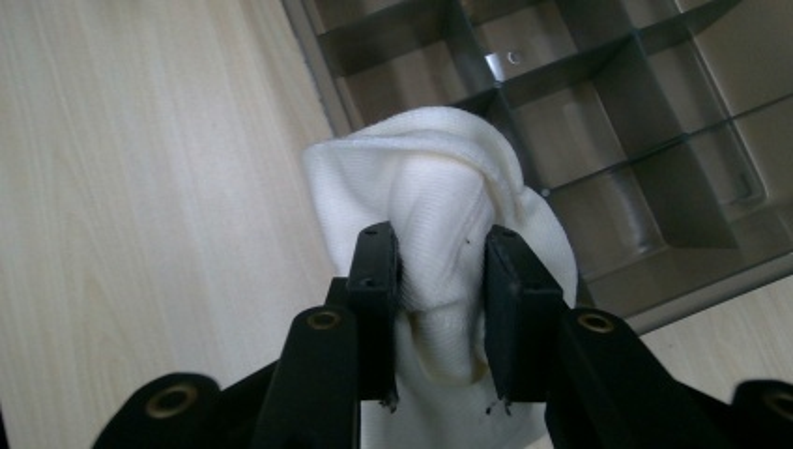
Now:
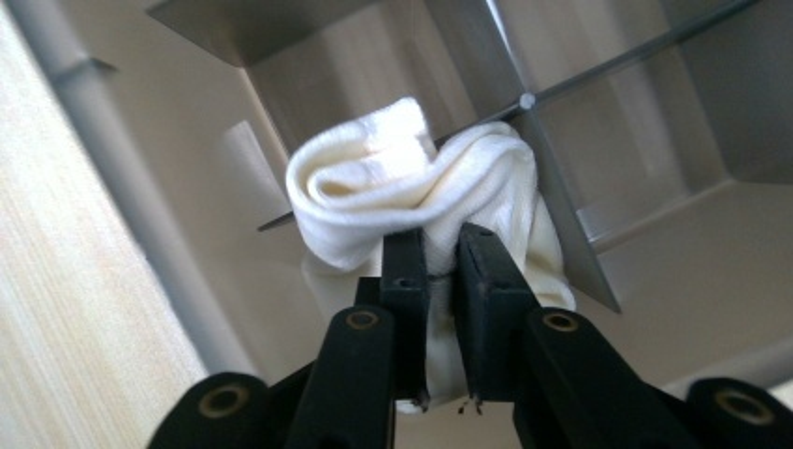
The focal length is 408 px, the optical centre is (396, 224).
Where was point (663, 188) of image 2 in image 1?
[627, 248]
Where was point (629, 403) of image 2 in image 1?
on the gripper
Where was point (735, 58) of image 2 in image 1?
[660, 176]
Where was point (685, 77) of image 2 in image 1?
[637, 183]
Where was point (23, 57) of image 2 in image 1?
[245, 146]
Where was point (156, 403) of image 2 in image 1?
hidden
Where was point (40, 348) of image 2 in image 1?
[220, 327]
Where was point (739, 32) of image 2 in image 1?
[660, 163]
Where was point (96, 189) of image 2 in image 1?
[274, 226]
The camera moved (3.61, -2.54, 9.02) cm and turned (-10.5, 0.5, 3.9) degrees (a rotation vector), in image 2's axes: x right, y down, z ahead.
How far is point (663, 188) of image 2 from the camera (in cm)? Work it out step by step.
Same point in image 1: (627, 248)
Lens distortion: small
Without the rotation = (627, 248) rotated by (10.5, -0.5, -3.9) degrees = (623, 157)
Parallax in x = 623 - 663 = -40 px
Pixels from centre = 623 - 396 = 227 px
Depth = (focal length × move right - pixels from centre × move ahead) / parallax = (408 × 3.61 - 227 × 9.02) / (-40) = (1472.88 - 2047.54) / (-40) = -574.66 / (-40) = 14.4 cm
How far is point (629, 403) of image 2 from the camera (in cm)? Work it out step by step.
Same point in image 1: it moves with the camera, so can't triangulate
Depth ≈ 5.0 cm
